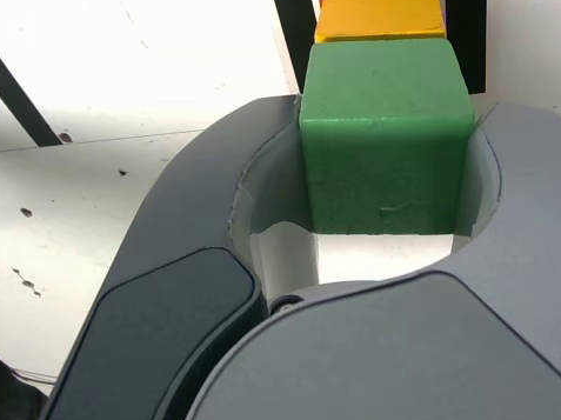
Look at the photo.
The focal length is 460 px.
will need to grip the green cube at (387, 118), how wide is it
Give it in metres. 0.035
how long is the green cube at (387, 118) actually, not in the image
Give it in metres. 0.050
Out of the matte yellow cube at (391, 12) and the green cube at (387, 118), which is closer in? green cube
